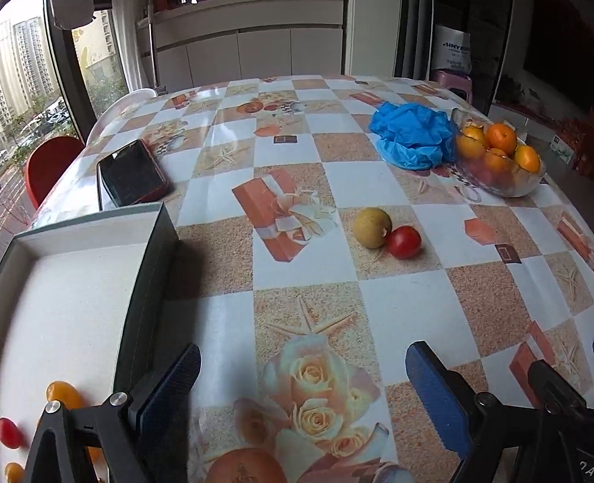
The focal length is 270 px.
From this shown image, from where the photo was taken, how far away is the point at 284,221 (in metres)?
0.192

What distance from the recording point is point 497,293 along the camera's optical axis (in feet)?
0.478

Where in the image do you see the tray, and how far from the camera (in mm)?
(145,267), 129 mm

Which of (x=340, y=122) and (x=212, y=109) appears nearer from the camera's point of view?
(x=340, y=122)

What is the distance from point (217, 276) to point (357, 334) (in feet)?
0.302

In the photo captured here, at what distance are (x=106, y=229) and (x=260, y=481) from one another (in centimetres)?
19.4

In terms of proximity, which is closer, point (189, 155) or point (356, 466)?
point (356, 466)

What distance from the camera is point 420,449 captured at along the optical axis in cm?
9.0

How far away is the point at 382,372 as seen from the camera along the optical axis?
0.393ft

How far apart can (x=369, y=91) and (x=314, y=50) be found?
1.131 metres

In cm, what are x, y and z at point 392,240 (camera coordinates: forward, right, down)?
(16.1, 6.1, -0.1)

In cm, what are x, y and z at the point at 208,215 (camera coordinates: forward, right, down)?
(20.1, -6.9, -2.2)

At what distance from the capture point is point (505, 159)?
178mm

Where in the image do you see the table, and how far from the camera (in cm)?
(399, 301), 14.7 cm

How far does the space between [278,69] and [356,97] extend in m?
1.182

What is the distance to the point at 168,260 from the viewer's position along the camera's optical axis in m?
0.163

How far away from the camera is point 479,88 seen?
4.972 feet

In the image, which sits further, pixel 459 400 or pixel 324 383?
pixel 324 383

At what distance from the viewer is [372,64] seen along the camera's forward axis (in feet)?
3.903

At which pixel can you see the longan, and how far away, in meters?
(372, 227), 0.159 meters
